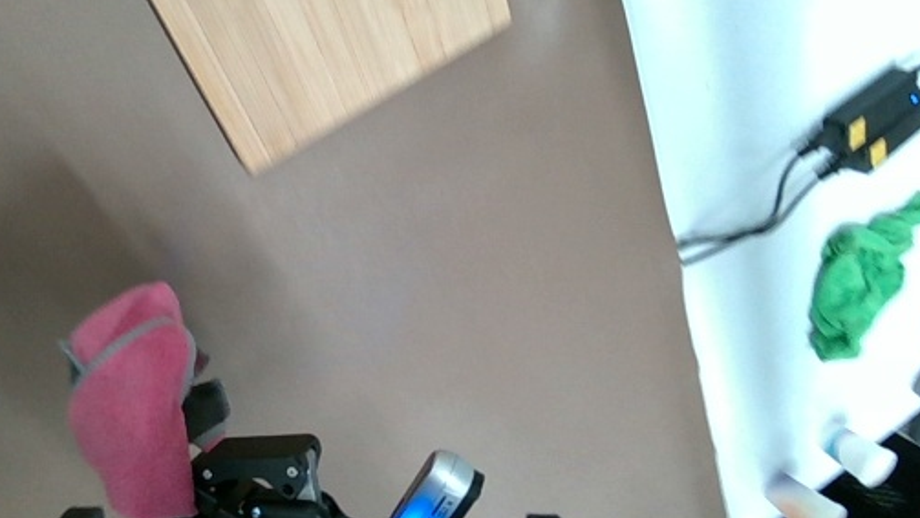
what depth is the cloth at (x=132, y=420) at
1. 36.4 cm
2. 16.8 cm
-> 1
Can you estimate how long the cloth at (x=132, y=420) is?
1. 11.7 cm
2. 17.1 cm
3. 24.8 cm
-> 1
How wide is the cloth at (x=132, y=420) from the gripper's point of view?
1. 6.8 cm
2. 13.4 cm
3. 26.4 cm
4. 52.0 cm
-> 1
